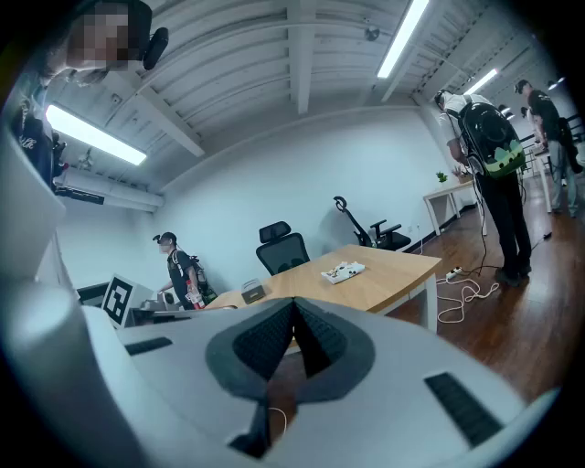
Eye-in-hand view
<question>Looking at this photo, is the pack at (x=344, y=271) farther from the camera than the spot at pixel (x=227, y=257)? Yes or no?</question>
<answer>no</answer>
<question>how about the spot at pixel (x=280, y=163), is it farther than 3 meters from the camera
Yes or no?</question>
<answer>no</answer>
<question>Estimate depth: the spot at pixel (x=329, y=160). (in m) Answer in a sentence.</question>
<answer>The range from the camera to the spot at pixel (x=329, y=160) is 1.93 meters.</answer>
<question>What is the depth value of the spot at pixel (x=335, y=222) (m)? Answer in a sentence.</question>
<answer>The distance from the camera to the spot at pixel (x=335, y=222) is 1.90 meters.</answer>
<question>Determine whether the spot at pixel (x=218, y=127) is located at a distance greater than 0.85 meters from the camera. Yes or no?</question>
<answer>yes</answer>
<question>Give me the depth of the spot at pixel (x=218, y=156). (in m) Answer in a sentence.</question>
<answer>The camera's distance to the spot at pixel (x=218, y=156) comes out to 1.89 meters.</answer>
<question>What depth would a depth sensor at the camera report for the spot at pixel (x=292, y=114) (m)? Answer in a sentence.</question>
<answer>In camera coordinates, the spot at pixel (x=292, y=114) has a depth of 1.82 meters.</answer>
